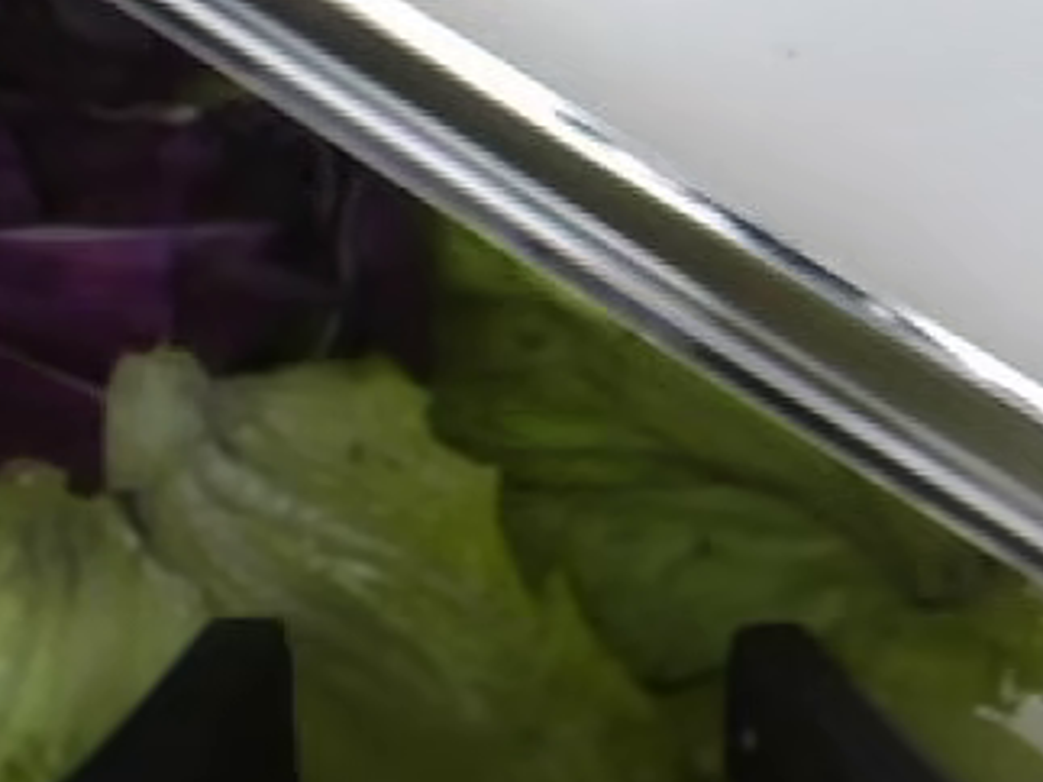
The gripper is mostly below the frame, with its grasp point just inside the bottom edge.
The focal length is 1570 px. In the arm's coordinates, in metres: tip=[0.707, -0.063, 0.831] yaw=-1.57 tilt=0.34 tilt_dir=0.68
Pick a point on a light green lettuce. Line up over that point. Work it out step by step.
Light green lettuce: at (444, 550)
Where the gripper would land: (516, 735)
Gap right in the picture: about -0.006 m
Gap up in the picture: about 0.014 m
Picture right, in the arm's axes = (cos(yaw), sin(yaw)) = (cos(-1.57), sin(-1.57)) = (0.001, -1.000)
Picture up, in the arm's axes = (-sin(yaw), cos(yaw)) = (1.000, 0.001)
Move = gap right * picture right + gap up * picture up = -0.006 * (0.001, -1.000) + 0.014 * (1.000, 0.001) = (0.014, 0.006) m
Target = tip + move = (0.707, -0.063) + (0.014, 0.006) = (0.721, -0.057) m
Length of the move = sqrt(0.014^2 + 0.006^2) = 0.015 m
Already lined up (within 0.02 m)? 0.015 < 0.02, so yes
